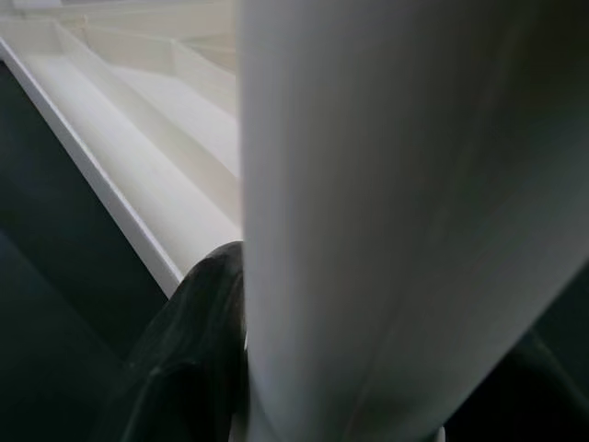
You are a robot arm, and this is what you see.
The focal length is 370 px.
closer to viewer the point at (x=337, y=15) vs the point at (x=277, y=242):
point at (x=337, y=15)
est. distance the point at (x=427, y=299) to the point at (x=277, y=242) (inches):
1
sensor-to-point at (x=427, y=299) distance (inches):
2
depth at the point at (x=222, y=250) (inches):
3
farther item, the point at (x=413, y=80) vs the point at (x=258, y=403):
point at (x=258, y=403)
